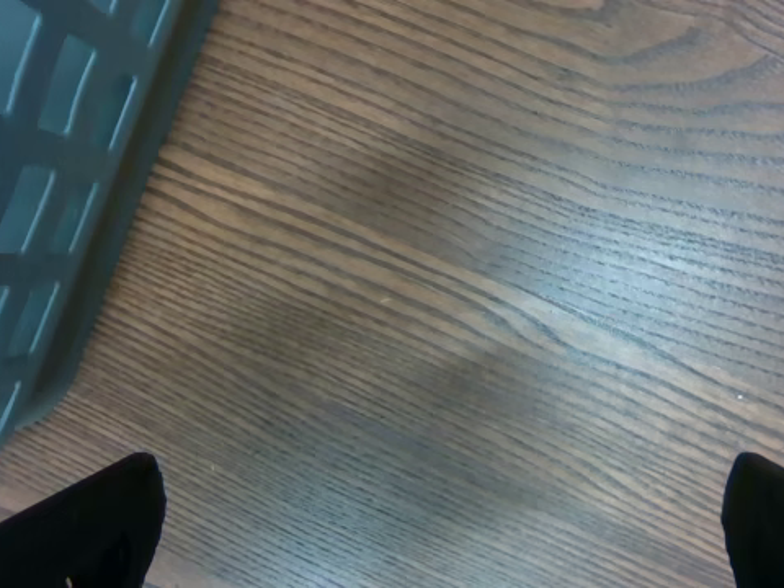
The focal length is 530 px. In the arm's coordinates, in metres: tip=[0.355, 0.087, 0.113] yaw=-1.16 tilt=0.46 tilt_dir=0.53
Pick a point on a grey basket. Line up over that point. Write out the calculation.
Grey basket: at (49, 75)
Spot straight below the gripper: (450, 379)
Error right in the picture ≈ -0.103 m
Error up in the picture ≈ 0.090 m
Picture right, in the arm's axes = (cos(yaw), sin(yaw)) = (cos(-1.16), sin(-1.16)) = (0.399, -0.917)
Picture up, in the arm's axes = (-sin(yaw), cos(yaw)) = (0.917, 0.399)
Move = error right · picture right + error up · picture up = -0.103 · (0.399, -0.917) + 0.090 · (0.917, 0.399) = (0.041, 0.130) m
Target = tip + move = (0.355, 0.087) + (0.041, 0.130) = (0.396, 0.217) m
Distance to move = √(0.041² + 0.130²) = 0.136 m
Lined up already (within 0.02 m)? 0.136 ≥ 0.02, so no
